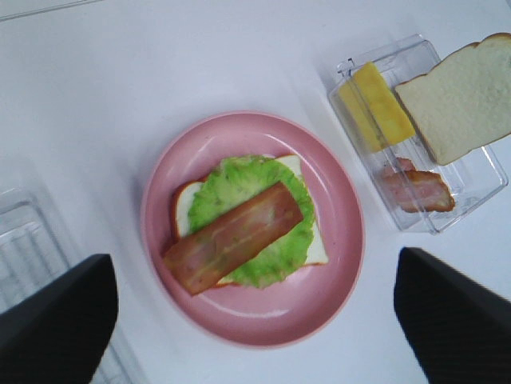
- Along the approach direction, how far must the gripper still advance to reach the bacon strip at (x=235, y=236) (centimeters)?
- 18.8 cm
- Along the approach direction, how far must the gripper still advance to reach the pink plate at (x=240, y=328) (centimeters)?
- 16.6 cm
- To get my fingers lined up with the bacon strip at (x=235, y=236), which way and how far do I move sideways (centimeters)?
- 1.2 cm to the left
